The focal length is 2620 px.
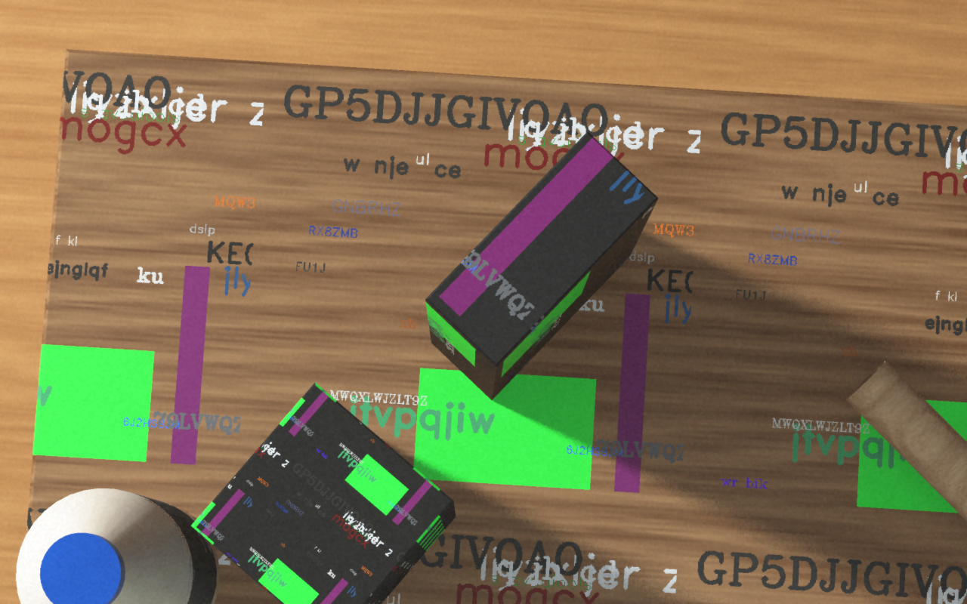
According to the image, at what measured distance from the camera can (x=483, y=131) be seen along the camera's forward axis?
118.2 centimetres

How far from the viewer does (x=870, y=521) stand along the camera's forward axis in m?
1.164

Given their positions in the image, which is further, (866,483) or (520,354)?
(866,483)

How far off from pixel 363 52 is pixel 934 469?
2.676 ft

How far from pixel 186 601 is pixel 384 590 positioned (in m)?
0.079

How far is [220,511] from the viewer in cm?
95.6

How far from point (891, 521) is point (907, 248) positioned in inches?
4.85

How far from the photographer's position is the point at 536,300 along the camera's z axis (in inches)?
39.19

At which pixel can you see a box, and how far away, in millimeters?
(325, 510), 957 millimeters

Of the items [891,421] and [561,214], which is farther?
[891,421]

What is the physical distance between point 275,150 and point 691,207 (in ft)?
0.622

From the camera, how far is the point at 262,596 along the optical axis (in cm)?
115.9

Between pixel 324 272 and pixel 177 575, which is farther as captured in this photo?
pixel 324 272

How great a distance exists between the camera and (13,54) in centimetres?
186.5

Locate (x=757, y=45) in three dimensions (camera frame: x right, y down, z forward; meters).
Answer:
(0.196, -0.183, 1.869)

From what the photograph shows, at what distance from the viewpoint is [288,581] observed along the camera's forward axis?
3.129 ft

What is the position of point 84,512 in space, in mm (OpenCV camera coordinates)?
(-154, 81, 1011)

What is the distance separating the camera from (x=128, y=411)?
45.96 inches
